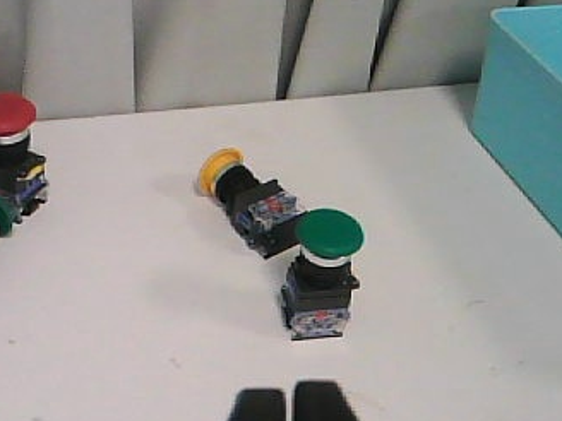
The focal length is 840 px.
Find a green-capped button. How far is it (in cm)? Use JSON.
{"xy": [328, 231], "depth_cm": 45.7}
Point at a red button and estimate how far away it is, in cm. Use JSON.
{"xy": [4, 115], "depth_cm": 50.2}
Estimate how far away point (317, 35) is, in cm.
65.5
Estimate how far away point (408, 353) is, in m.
0.50
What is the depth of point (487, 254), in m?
0.57
